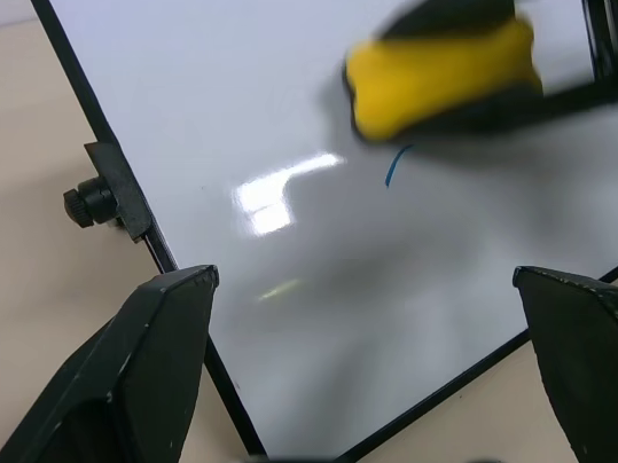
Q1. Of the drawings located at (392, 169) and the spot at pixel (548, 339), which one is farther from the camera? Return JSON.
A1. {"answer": "drawings located at (392, 169)"}

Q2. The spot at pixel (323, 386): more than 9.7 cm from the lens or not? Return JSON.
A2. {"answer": true}

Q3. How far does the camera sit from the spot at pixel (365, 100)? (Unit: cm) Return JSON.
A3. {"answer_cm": 16.0}

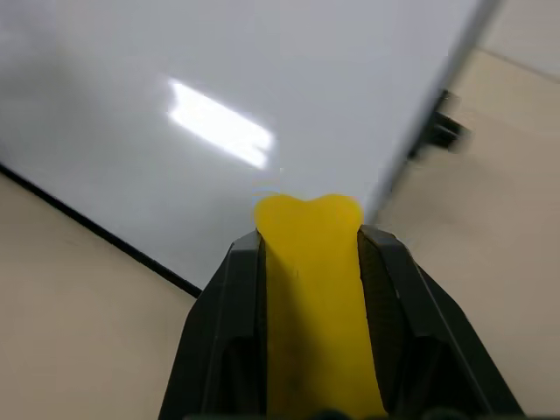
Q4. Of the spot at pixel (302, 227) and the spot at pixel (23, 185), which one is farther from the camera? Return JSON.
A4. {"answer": "spot at pixel (23, 185)"}

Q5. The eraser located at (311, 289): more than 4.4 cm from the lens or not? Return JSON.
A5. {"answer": true}

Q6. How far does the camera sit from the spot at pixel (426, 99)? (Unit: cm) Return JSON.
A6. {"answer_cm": 16.1}

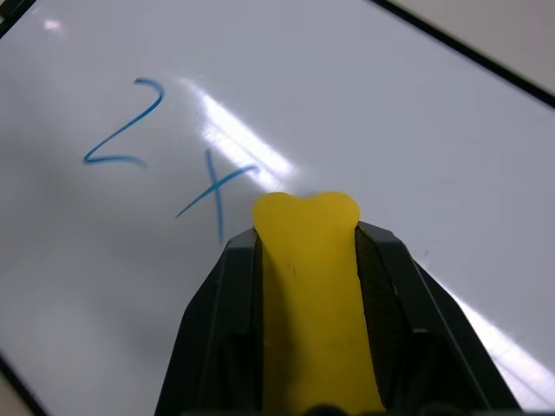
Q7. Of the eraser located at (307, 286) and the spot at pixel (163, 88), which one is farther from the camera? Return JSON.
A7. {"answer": "spot at pixel (163, 88)"}

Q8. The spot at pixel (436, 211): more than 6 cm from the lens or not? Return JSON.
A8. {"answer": true}

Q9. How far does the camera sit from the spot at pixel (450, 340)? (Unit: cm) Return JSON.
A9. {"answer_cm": 6.0}

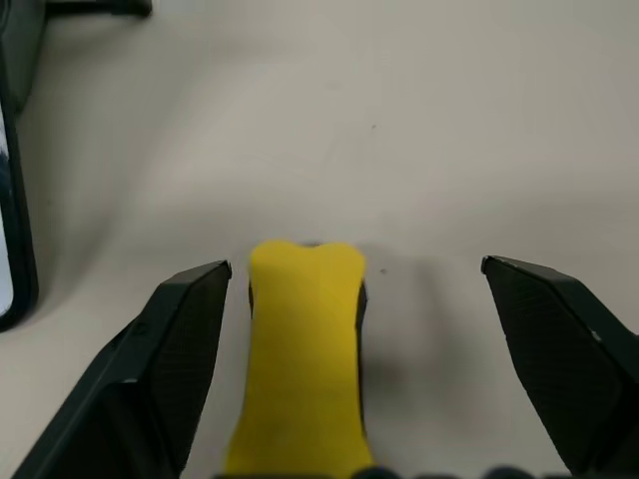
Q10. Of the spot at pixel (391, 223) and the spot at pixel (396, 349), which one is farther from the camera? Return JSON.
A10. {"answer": "spot at pixel (391, 223)"}

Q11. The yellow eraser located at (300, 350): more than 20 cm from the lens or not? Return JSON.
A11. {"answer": false}

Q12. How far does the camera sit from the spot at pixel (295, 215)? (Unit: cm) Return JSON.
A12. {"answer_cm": 14.4}

